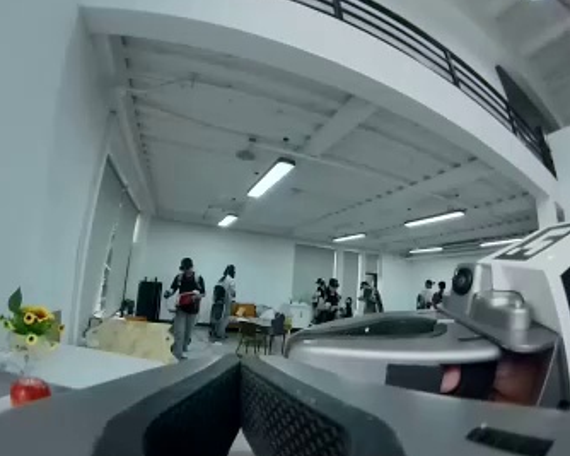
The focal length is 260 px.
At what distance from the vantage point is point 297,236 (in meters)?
4.665

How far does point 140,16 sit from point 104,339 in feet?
7.238

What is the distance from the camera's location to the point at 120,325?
202.5 centimetres

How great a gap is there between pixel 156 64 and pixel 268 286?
3.592 metres

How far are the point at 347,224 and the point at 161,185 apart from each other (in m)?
3.266

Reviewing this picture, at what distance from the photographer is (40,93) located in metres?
0.766

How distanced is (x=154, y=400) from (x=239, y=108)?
2485mm

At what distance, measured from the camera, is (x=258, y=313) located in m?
4.045

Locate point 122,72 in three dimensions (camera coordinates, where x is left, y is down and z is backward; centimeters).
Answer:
(117.2, -120.0, -152.9)

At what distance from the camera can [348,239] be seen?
186.93 inches

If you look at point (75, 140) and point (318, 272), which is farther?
point (318, 272)

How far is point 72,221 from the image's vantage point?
141.2cm

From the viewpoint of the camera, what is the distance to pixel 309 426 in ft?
0.212

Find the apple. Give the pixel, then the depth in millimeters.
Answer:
(29,390), 268 millimeters

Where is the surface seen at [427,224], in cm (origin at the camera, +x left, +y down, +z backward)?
(-252.4, -6.7, -444.8)

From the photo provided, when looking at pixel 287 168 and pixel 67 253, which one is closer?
pixel 67 253

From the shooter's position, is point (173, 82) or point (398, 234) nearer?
point (173, 82)

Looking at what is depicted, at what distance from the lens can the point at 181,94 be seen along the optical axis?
2008 millimetres
